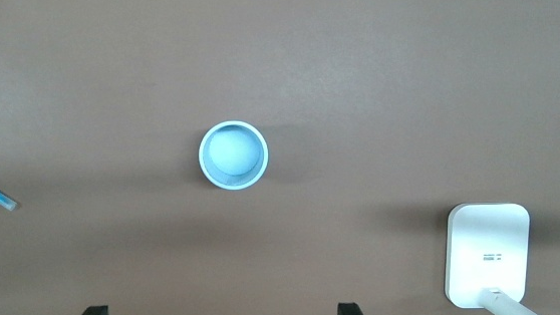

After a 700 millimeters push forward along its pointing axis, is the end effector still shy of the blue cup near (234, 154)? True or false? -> False
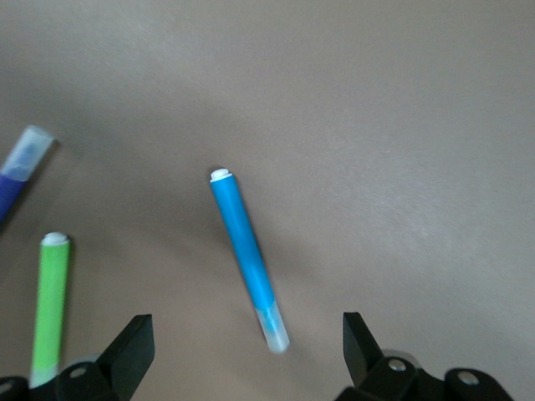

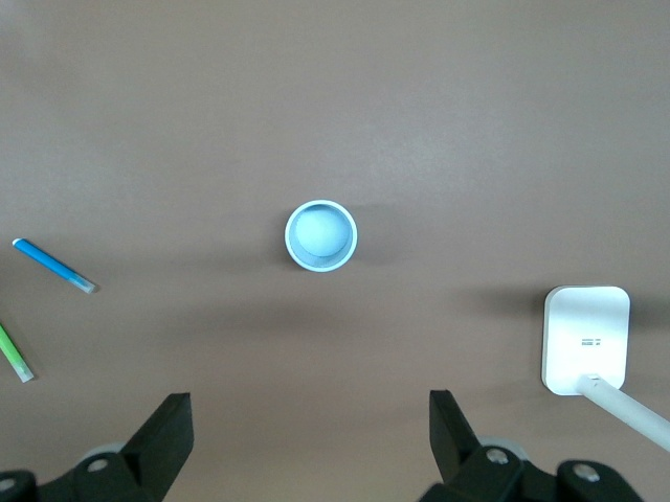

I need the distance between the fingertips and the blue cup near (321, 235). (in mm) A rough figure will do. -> The blue cup near (321, 235) lies roughly 440 millimeters from the fingertips.
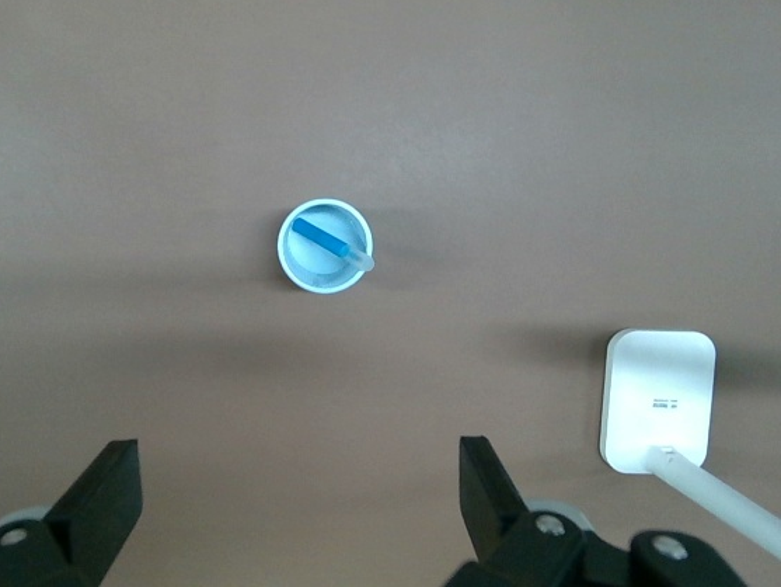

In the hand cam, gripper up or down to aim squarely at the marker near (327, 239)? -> In the camera picture, the vertical way to aim at the marker near (327, 239) is up.
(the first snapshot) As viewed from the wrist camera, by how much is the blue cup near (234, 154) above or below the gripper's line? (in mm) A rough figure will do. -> The end-effector-frame vertical offset from the gripper line to the blue cup near (234, 154) comes out to 34 millimeters up.
